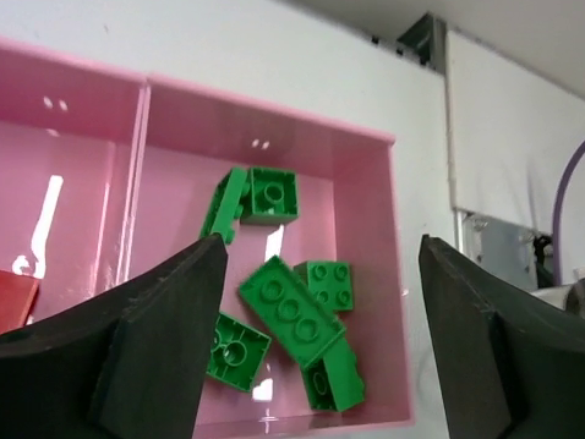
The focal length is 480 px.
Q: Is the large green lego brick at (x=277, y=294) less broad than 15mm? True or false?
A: false
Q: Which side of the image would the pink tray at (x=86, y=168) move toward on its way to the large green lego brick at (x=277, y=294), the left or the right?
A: right
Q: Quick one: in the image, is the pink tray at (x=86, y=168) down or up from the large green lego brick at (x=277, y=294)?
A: up
